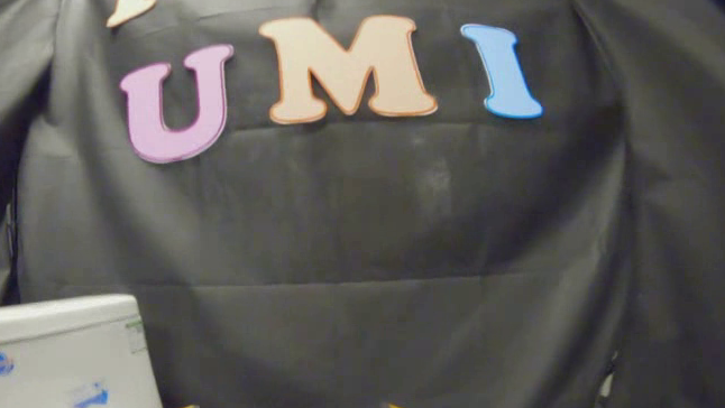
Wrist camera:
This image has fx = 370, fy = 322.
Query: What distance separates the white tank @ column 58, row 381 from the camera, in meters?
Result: 0.296 meters
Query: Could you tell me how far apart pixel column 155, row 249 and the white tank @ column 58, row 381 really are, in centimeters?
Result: 42.1 centimeters
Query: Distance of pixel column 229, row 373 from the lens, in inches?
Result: 25.1 inches
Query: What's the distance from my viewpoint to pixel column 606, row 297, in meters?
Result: 0.686 meters
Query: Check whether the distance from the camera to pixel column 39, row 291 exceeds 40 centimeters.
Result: yes
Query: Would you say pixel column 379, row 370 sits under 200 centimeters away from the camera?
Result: yes
